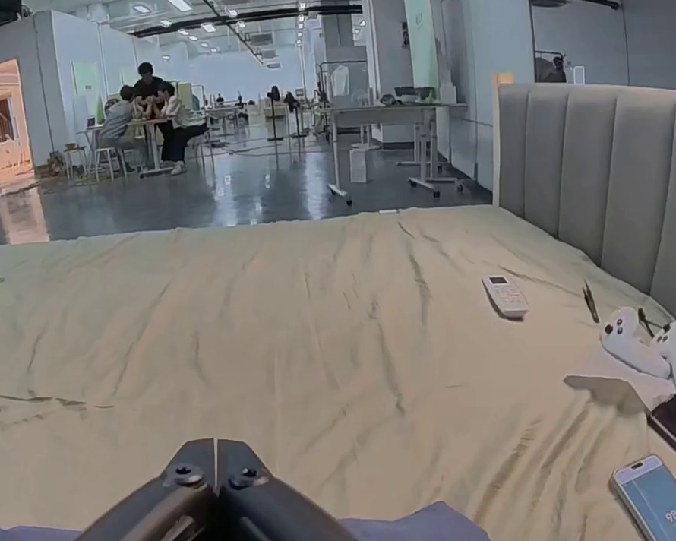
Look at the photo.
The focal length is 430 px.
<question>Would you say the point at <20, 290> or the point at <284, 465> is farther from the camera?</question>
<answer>point at <20, 290></answer>
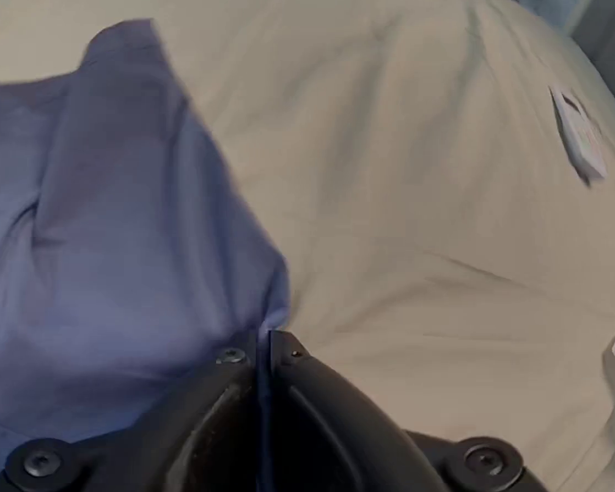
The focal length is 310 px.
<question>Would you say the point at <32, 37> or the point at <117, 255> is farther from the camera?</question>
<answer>point at <32, 37></answer>
